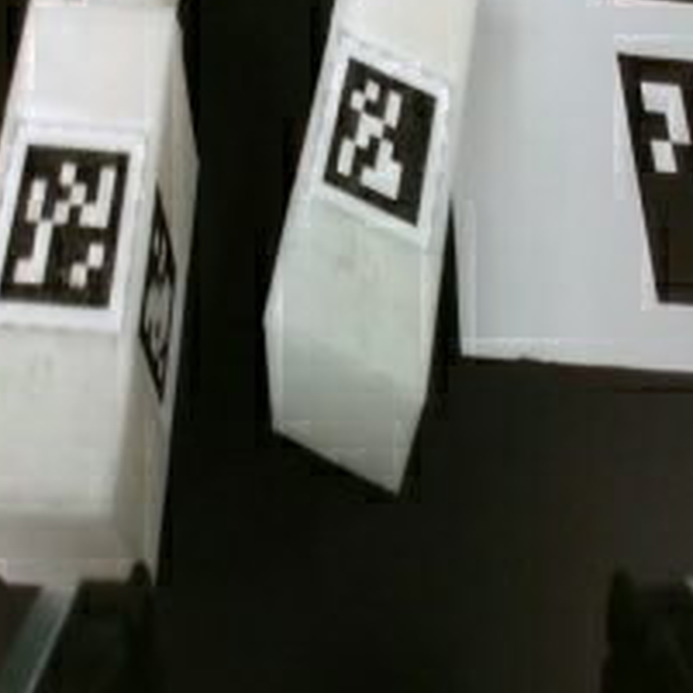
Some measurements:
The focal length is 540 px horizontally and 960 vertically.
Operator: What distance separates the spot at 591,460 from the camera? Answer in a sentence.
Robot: The spot at 591,460 is at a depth of 13.0 centimeters.
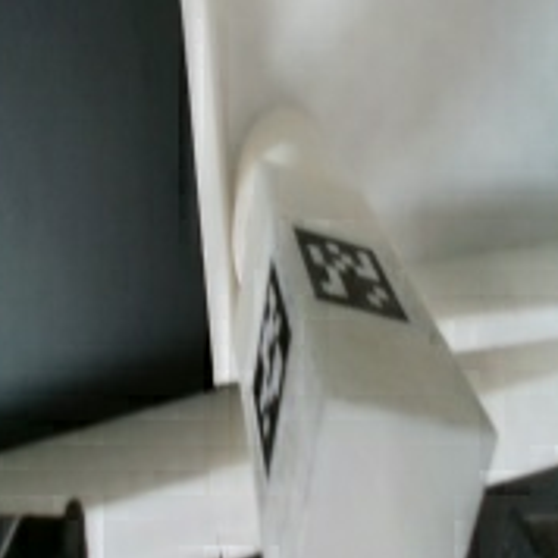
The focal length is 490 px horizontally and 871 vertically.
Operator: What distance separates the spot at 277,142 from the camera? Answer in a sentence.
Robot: The spot at 277,142 is at a depth of 15.7 centimeters.
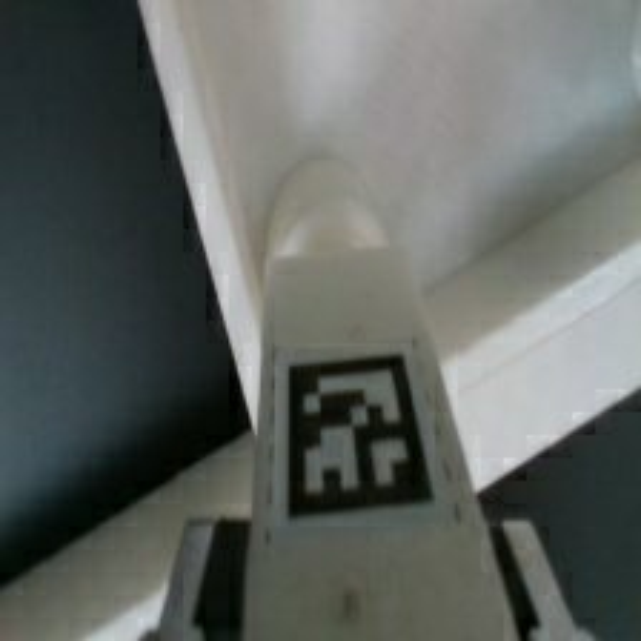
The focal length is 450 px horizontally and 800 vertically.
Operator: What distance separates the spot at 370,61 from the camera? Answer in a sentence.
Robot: The spot at 370,61 is at a depth of 12.6 centimeters.
